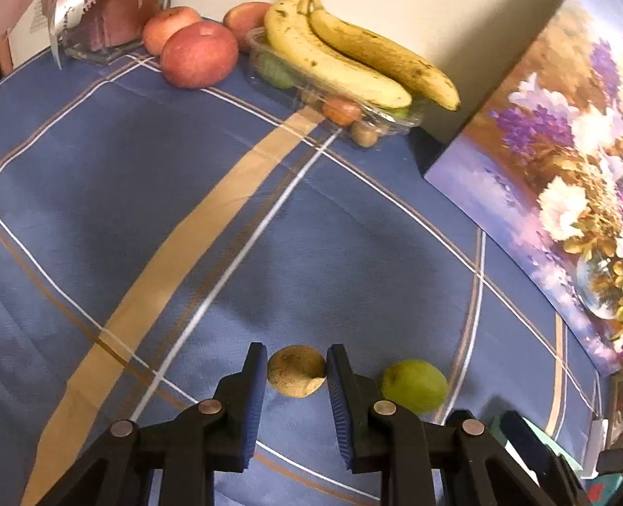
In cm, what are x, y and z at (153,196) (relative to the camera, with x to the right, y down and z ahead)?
(-10.9, -4.1, 18.3)

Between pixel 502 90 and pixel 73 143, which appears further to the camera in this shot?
pixel 502 90

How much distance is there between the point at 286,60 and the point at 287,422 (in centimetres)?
28.7

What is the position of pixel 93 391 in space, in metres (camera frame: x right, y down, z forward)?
(-0.125, 0.078, 0.120)

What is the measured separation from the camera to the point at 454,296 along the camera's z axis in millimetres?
239

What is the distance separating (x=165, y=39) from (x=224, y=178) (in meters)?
0.18

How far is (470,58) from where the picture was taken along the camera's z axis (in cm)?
24.8

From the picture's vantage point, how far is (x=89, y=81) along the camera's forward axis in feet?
0.68

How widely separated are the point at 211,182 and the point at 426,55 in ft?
0.93

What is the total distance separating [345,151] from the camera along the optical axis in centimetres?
26.7

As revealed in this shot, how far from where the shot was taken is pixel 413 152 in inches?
12.28

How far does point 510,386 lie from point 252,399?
11.02 inches

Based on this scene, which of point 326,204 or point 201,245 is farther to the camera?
point 326,204

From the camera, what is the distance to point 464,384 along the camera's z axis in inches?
8.19

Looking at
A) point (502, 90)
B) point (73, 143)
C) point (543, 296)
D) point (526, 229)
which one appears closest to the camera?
point (73, 143)

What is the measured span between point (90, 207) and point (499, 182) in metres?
0.37

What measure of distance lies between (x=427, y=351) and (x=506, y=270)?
0.17 m

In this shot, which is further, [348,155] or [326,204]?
[348,155]

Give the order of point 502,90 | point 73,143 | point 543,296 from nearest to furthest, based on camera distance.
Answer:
point 73,143
point 502,90
point 543,296

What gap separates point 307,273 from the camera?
0.20 m

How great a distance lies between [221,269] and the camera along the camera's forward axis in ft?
0.59

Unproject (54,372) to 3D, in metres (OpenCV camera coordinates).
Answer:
(-0.152, 0.069, 0.114)

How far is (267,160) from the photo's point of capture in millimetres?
228
